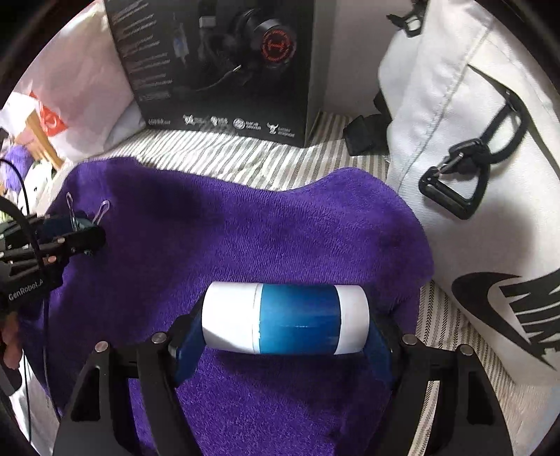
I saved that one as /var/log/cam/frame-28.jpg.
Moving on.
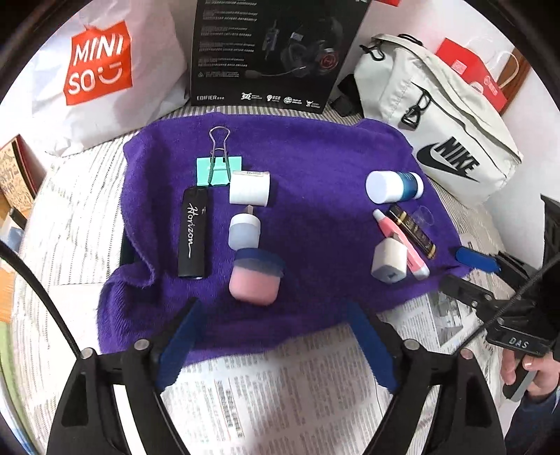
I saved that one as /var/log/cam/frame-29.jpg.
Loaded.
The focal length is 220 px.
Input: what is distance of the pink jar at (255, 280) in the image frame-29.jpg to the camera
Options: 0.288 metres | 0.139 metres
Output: 0.139 metres
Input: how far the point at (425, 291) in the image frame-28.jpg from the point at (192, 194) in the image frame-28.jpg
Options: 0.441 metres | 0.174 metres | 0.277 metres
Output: 0.174 metres
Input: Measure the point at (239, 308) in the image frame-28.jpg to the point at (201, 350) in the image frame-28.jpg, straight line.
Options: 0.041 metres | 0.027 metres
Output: 0.027 metres
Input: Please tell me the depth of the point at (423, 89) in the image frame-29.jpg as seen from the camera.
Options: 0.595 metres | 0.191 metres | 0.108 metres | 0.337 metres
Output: 0.191 metres
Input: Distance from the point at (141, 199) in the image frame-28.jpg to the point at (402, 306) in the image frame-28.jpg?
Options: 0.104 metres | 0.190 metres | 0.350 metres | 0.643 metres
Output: 0.190 metres
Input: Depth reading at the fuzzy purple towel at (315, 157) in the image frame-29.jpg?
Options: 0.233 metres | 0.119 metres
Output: 0.233 metres
